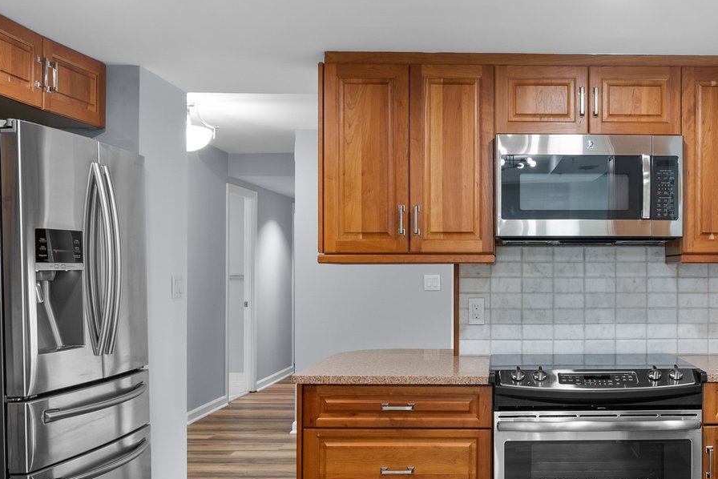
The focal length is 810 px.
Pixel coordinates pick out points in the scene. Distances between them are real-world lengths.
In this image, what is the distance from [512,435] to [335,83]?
63.0 inches

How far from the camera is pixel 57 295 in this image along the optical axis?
3045 mm

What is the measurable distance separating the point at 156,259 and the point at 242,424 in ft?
10.8

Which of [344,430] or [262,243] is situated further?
[262,243]

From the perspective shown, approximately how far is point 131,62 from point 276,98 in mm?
1165

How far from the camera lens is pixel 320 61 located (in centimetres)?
364

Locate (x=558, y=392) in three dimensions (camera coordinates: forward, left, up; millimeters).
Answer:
(2906, -740, -571)

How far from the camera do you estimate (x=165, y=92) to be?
4080 millimetres

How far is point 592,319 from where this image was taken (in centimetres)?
354

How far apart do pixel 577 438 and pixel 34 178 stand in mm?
2062

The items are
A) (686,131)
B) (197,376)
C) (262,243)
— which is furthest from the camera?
(262,243)

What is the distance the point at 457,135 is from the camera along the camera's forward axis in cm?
337

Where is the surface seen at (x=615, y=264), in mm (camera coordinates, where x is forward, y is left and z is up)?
(3526, -1165, -113)

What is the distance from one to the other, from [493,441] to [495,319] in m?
0.78

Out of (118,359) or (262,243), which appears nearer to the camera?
(118,359)

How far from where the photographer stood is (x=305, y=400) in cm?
314

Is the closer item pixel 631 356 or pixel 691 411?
pixel 691 411

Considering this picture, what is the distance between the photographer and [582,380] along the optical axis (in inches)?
116

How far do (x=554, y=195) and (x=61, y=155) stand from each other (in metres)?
1.78

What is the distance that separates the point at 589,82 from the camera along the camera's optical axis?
10.8 ft

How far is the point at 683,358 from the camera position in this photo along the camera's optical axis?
3345mm

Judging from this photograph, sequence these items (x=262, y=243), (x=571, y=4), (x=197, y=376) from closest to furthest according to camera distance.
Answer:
(x=571, y=4), (x=197, y=376), (x=262, y=243)

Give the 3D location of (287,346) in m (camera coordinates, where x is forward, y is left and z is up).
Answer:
(9.57, 0.75, -1.23)
